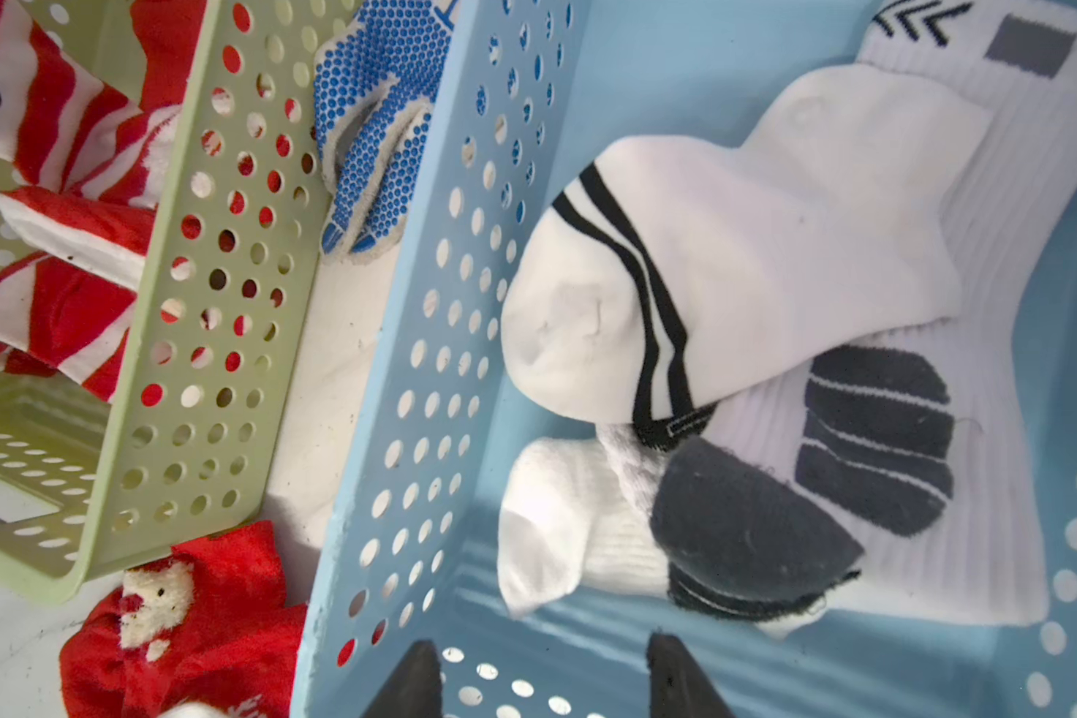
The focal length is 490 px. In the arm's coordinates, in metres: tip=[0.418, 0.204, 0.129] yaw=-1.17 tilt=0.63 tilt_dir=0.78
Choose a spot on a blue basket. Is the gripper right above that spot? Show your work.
Blue basket: at (379, 413)
Where the gripper would land: (605, 564)
Offset right in the image ≈ -0.055 m
Offset up in the image ≈ 0.047 m
Image right, in the arm's axes = (cos(yaw), sin(yaw)) = (cos(-1.17), sin(-1.17)) = (0.390, -0.921)
Image up, in the arm's axes = (-sin(yaw), cos(yaw)) = (0.921, 0.390)
Move = offset right * image right + offset up * image up = -0.055 * (0.390, -0.921) + 0.047 * (0.921, 0.390) = (0.022, 0.069) m
Target = tip + move = (0.418, 0.204) + (0.022, 0.069) = (0.440, 0.273) m
Distance to move = sqrt(0.022^2 + 0.069^2) = 0.072 m
Lined up (within 0.02 m)? 0.072 >= 0.02, so no
